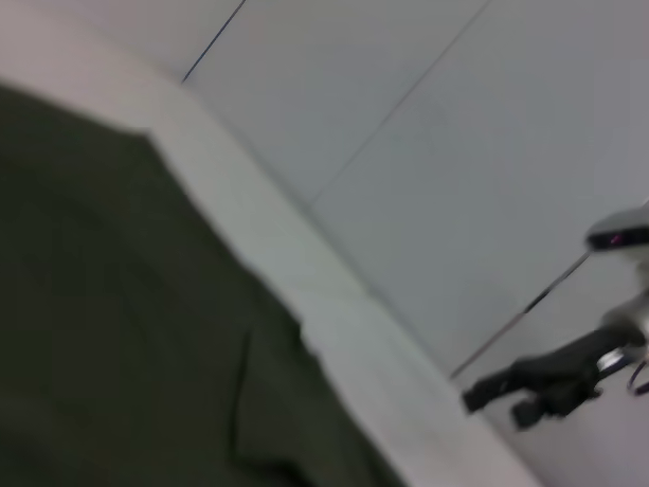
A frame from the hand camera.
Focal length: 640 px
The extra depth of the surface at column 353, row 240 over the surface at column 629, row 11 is 0.147 m.
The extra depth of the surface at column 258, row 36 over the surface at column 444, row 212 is 0.184 m.
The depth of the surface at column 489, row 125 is 0.951 m.
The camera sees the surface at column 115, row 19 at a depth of 1.034 m.
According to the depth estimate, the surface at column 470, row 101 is 0.968 m from the camera.
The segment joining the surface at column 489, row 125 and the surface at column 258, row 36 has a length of 0.454 m.
